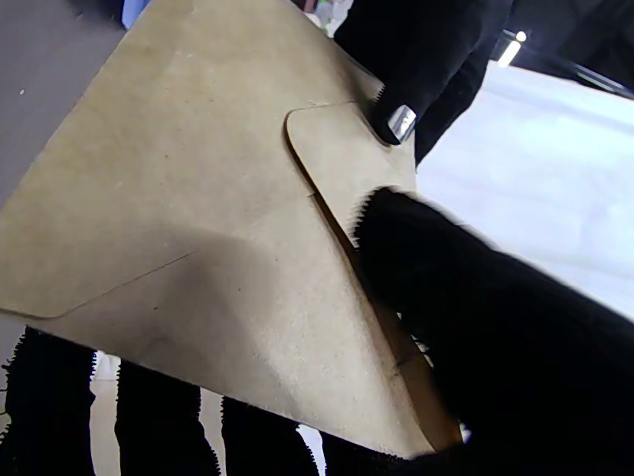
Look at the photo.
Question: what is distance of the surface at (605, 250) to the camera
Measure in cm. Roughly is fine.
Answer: I'd estimate 80 centimetres.

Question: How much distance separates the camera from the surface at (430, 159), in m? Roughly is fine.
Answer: 0.85 metres from the camera.

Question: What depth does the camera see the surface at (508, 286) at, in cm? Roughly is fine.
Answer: Looks like 7 centimetres.

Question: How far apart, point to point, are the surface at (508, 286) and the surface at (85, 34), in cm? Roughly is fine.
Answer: About 40 centimetres, straight-line.

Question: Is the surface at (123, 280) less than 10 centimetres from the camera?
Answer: yes

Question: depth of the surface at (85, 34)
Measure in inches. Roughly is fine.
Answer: That's 13 inches.

